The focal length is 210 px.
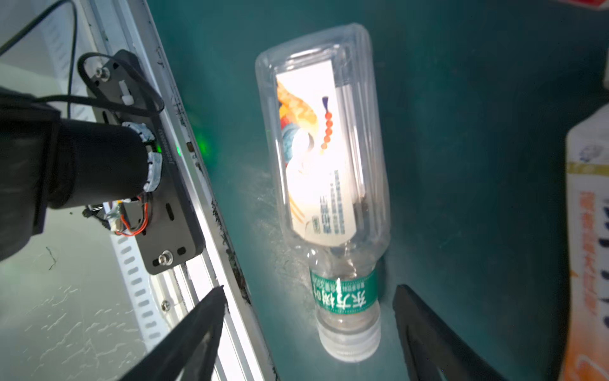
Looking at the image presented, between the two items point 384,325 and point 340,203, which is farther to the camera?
point 384,325

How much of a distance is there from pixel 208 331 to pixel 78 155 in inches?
5.26

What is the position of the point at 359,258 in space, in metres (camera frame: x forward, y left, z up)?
(0.114, -0.029, -0.041)

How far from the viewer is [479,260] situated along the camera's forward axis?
132mm

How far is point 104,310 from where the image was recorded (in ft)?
0.794

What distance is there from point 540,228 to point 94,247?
0.396 meters

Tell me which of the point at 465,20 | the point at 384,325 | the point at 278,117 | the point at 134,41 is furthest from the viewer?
the point at 134,41

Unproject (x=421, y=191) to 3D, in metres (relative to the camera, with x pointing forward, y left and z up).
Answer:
(0.140, -0.076, -0.009)

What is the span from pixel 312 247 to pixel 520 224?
12.3cm

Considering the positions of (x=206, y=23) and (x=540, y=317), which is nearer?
(x=540, y=317)

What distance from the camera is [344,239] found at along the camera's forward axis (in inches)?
4.11

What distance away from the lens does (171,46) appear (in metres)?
0.197

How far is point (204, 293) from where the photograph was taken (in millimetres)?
196

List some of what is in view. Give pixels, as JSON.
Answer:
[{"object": "clear white-capped bottle", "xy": [329, 165]}]

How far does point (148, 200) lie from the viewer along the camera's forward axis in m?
0.198

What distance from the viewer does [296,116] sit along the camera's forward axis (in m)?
0.100

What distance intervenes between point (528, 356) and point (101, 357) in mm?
397

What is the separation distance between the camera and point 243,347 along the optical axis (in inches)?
7.43
